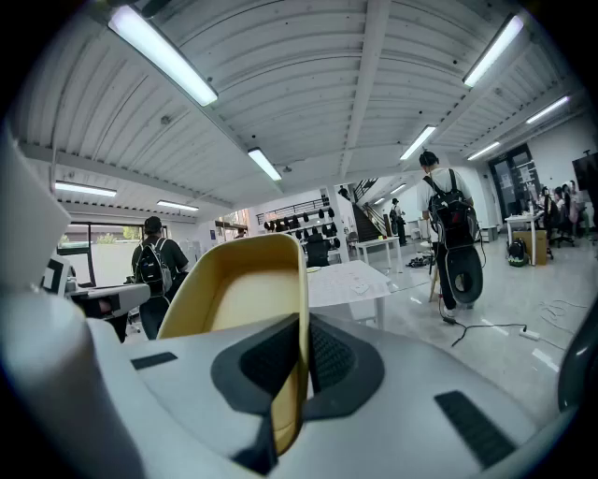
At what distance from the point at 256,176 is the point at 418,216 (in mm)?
5626

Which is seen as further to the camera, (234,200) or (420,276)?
(234,200)

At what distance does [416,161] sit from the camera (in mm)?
3410

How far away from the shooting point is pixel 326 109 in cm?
164.0

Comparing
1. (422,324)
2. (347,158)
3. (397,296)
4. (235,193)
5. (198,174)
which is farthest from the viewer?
(235,193)

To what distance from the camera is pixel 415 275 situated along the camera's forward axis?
88.08 inches

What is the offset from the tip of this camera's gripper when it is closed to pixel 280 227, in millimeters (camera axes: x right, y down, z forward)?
(-565, -415, 3754)

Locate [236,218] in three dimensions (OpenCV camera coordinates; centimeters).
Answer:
(-255.7, -88.9, 526.5)

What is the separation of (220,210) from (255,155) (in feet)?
11.273

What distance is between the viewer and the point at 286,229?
3.843m

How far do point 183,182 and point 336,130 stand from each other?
10.934ft

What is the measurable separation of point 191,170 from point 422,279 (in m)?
4.762

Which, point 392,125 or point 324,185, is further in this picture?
point 324,185

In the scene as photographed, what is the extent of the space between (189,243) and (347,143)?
5.286 metres

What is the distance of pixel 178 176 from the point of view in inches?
85.65

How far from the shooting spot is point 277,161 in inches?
111.27

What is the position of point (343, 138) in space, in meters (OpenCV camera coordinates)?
(0.837, -2.039, 2.405)

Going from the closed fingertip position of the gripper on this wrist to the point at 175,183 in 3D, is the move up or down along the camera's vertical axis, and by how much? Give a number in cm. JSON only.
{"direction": "up", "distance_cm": 130.0}

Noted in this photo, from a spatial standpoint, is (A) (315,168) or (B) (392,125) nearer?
(B) (392,125)

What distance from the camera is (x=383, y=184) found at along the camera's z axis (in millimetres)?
4542

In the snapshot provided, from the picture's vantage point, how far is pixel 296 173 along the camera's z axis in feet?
11.998

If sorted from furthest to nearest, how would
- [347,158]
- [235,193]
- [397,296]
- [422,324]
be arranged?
[235,193], [347,158], [397,296], [422,324]

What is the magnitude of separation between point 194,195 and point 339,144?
3607 millimetres

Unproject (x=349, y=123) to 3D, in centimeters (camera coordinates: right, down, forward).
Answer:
(84.0, -204.5, 195.9)

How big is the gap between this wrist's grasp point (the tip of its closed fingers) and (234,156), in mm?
2966

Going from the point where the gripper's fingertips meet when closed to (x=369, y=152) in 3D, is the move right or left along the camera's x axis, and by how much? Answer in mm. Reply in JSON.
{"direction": "right", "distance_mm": 1732}

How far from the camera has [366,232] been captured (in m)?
6.084
